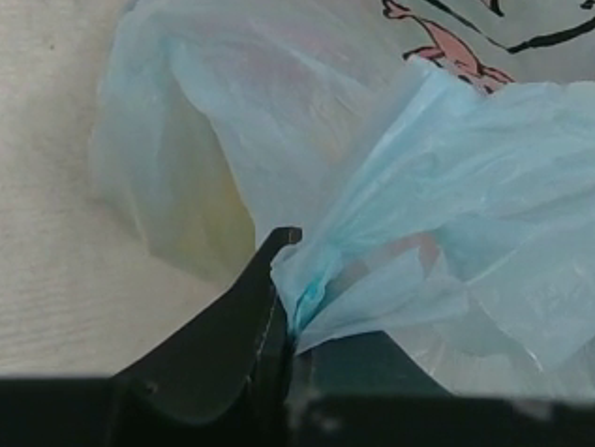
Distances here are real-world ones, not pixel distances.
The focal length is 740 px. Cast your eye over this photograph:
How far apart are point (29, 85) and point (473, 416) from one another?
12.22 inches

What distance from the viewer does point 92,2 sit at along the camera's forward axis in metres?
0.321

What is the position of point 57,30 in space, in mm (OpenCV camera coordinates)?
(-103, -83, 315)

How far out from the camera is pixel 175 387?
0.076 meters

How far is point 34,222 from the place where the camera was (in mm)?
316

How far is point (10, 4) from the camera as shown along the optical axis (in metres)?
0.305

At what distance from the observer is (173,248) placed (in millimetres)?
337

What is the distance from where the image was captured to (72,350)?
0.327 meters

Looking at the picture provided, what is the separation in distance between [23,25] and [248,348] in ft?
0.863

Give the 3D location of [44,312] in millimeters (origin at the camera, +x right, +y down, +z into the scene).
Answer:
(-107, 37, 320)

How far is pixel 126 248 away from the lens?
33.6cm

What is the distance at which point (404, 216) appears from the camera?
0.128 meters

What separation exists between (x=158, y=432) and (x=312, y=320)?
0.194 feet

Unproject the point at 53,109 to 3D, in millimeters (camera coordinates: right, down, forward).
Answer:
(-104, -49, 316)

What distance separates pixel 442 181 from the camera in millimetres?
131

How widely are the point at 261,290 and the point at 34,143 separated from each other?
0.762 feet

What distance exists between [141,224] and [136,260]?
0.069 ft
